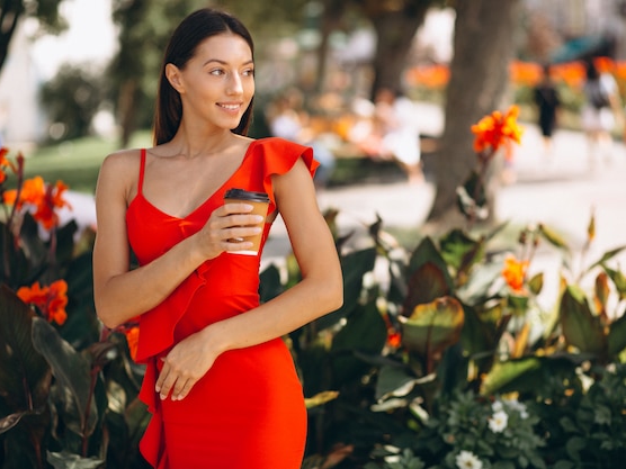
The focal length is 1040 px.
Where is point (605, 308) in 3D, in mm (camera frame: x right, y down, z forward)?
(1154, 294, 4103)

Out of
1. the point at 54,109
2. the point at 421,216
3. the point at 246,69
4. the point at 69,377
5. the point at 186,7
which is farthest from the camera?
the point at 54,109

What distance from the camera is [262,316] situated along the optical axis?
219 cm

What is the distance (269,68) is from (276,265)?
6265cm

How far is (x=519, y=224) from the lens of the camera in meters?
11.7

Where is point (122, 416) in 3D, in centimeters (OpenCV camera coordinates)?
(-62, 60, 340)

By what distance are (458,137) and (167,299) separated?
868cm

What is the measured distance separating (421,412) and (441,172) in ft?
23.6

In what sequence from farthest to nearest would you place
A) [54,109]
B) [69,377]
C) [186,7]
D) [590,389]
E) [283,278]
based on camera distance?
[54,109] → [186,7] → [283,278] → [590,389] → [69,377]

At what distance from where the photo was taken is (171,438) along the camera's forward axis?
7.58 feet

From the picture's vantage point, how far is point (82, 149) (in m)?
26.6

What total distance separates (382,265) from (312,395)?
5695mm

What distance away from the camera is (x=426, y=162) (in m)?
18.7

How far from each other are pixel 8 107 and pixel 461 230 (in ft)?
91.4

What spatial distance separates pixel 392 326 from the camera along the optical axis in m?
4.09

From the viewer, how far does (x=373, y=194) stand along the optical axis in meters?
15.9

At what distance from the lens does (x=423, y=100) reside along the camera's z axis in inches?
1728

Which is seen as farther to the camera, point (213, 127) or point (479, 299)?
point (479, 299)

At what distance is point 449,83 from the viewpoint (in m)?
10.7

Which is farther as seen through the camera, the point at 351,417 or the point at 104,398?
the point at 351,417

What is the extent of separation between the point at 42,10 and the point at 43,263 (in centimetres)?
1269

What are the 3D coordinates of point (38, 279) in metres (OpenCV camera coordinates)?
(-1.08, 0.18, 4.08)

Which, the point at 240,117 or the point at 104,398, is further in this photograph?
the point at 104,398
